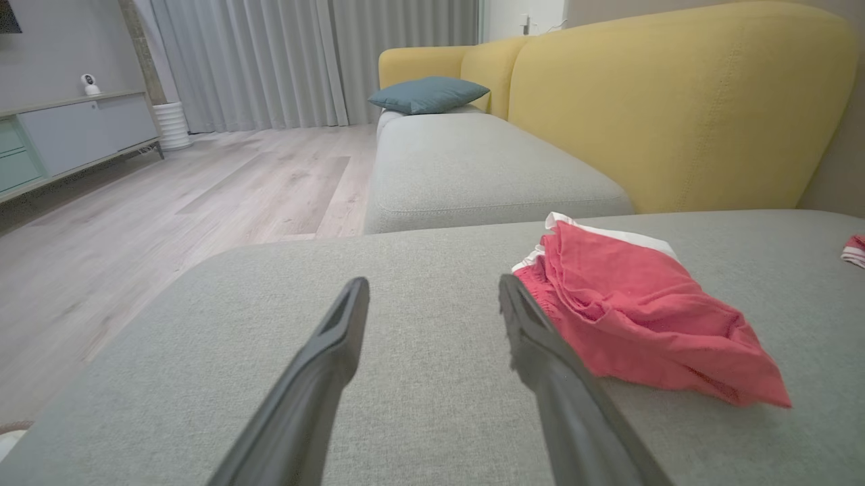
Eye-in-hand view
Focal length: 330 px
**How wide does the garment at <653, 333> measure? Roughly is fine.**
0.08 m.

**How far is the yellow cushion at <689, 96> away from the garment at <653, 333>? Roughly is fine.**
0.60 m.

